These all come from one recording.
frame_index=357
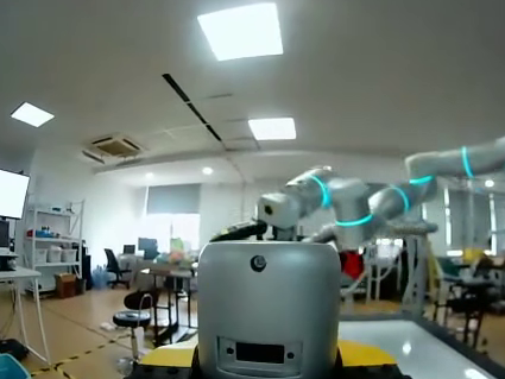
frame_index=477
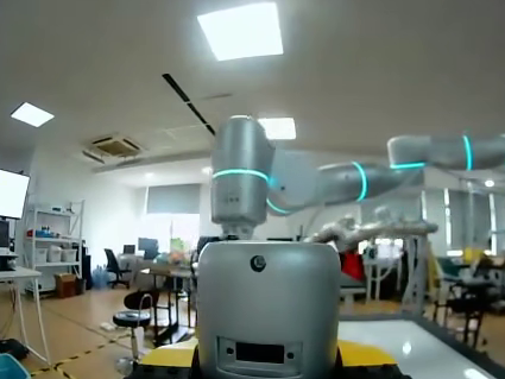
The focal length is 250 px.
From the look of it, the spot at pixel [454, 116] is 235 cm from the camera.
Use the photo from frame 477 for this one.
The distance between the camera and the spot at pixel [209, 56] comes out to 209 cm.
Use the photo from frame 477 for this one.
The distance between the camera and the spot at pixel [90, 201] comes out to 451 cm.
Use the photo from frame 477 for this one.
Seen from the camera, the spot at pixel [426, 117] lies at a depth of 260 cm.
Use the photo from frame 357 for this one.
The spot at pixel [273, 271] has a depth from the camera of 7 cm.
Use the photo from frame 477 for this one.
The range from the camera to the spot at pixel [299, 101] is 280 cm.
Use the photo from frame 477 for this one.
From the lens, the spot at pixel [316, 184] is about 48 cm away.
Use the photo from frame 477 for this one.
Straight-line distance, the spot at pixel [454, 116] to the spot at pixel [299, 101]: 202 cm.
